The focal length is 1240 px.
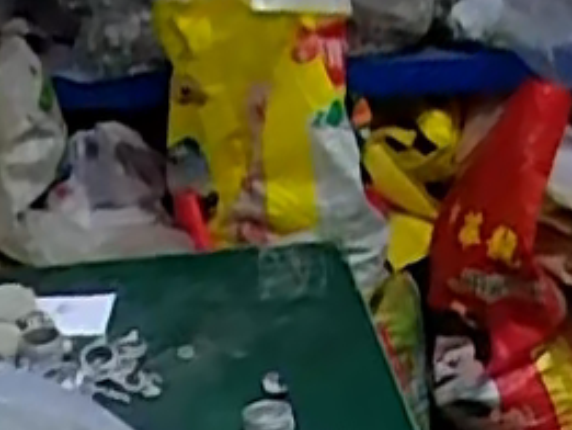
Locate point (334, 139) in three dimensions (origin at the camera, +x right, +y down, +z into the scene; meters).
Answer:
(0.065, -0.103, 1.692)

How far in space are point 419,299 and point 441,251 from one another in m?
0.083

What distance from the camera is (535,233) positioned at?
178.4 cm

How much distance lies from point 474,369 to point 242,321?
3.632 feet

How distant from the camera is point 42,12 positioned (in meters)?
2.027

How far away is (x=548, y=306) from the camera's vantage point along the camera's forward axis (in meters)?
1.900

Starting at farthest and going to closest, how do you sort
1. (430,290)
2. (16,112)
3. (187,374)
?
(430,290)
(16,112)
(187,374)

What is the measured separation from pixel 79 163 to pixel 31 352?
1.109 meters

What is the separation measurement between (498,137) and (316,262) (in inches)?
41.30

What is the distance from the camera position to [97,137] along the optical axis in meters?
1.870

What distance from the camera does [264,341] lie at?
815 mm

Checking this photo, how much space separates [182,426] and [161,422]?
0.017 meters

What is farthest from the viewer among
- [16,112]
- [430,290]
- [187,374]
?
[430,290]

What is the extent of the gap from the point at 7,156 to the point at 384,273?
2.014ft

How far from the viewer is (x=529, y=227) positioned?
176.7 cm

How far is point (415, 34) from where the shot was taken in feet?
6.226

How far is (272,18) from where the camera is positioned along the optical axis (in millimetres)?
1590

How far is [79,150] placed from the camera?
1861 millimetres

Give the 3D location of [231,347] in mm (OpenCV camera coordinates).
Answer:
(-36, 87, 806)

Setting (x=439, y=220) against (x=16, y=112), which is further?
(x=439, y=220)

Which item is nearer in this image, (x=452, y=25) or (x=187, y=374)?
(x=187, y=374)

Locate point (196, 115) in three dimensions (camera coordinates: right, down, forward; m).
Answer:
(-0.125, -0.139, 1.719)
